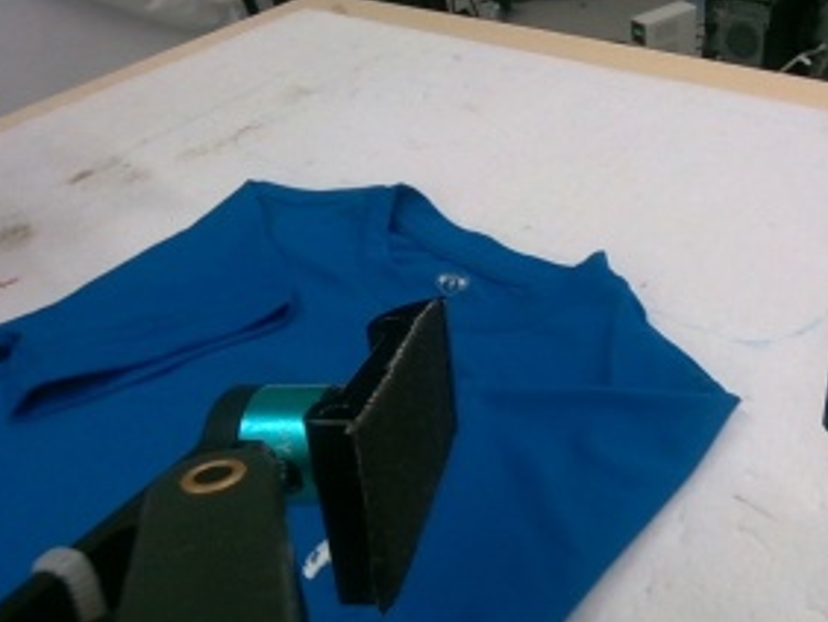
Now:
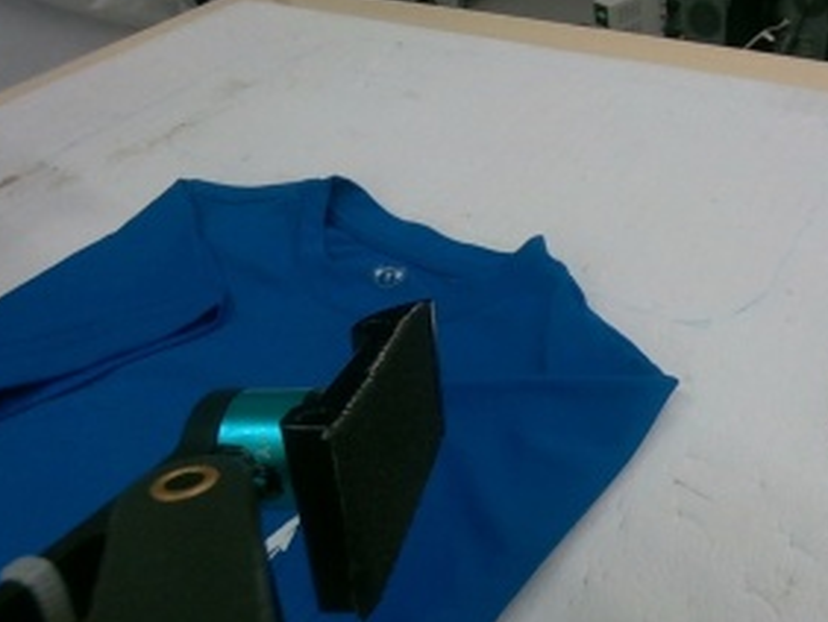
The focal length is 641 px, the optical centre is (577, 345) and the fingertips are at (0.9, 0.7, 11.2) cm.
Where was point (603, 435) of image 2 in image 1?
[665, 448]
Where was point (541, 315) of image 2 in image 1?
[604, 329]
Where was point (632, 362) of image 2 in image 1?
[694, 379]
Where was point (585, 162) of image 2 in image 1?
[643, 181]
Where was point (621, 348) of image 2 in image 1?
[683, 365]
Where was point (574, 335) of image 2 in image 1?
[636, 350]
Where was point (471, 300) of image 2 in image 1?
[532, 310]
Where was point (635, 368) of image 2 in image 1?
[697, 384]
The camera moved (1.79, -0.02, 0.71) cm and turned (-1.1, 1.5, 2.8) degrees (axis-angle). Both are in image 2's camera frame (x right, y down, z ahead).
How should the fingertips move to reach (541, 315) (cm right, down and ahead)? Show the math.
In image 1: (604, 329)
Lens distortion: small
Without the rotation = (604, 329) rotated by (1.1, -1.5, -2.8) degrees = (586, 316)
Shift in x = 586 - 541 = 45 px
Pixels from centre = 586 - 577 = 9 px
Depth = (focal length × move right - pixels from centre × move ahead) / shift = (641 × 1.79 - 9 × 0.71) / 45 = (1147.39 - 6.39) / 45 = 1141 / 45 = 25.4 cm
Right of the camera = (x - centre x) × depth / focal length = (541 - 577) × 25.4 / 641 = -1.4 cm
Down from the camera = (y - centre y) × depth / focal length = (315 - 345) × 25.4 / 641 = -1.2 cm
Offset = (right, down, depth) - fingertips = (-1.4, -1.2, 25.4) - (0.9, 0.7, 11.2) = (-2.3, -1.9, 14.2) cm
If I closed now, would that point be between the fingertips? no
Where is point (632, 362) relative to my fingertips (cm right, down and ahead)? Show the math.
In image 1: (694, 379)
Lens distortion: small
Without the rotation = (694, 379) rotated by (1.1, -1.5, -2.8) degrees = (678, 361)
Shift in x = 678 - 632 = 46 px
Pixels from centre = 678 - 577 = 101 px
Depth = (focal length × move right - pixels from centre × move ahead) / shift = (641 × 1.79 - 101 × 0.71) / 46 = (1147.39 - 71.71) / 46 = 1075.68 / 46 = 23.4 cm
Right of the camera = (x - centre x) × depth / focal length = (632 - 577) × 23.4 / 641 = 2.0 cm
Down from the camera = (y - centre y) × depth / focal length = (362 - 345) × 23.4 / 641 = 0.6 cm
Offset = (right, down, depth) - fingertips = (2.0, 0.6, 23.4) - (0.9, 0.7, 11.2) = (1.1, -0.1, 12.2) cm
If I closed now, would that point be between the fingertips? no
